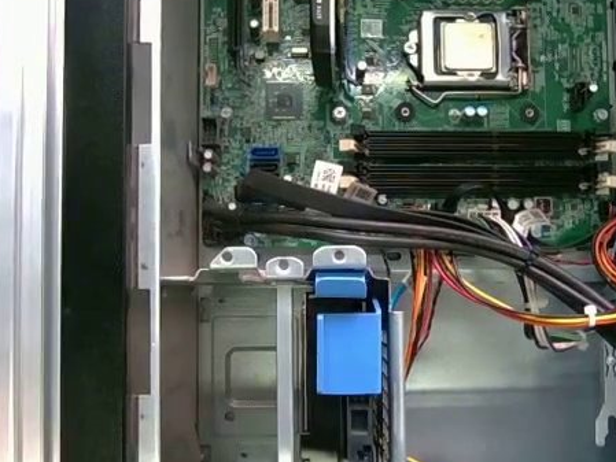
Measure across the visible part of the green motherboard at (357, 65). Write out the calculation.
Actual size: about 24.6 cm
Edges: (202, 69), (610, 60)
Apparent size = sqrt((610 - 202)^2 + (69 - 60)^2) = 408 px
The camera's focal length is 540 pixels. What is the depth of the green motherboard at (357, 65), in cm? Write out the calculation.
Distance from the camera = focal length * actual size / apparent size = 540 * 24.6 / 408 = 32.6 cm
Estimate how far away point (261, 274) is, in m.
0.180
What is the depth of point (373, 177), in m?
0.313
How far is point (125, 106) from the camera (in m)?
0.159
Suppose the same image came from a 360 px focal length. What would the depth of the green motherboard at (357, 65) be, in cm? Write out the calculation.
Distance from the camera = focal length * actual size / apparent size = 360 * 24.6 / 408 = 21.7 cm
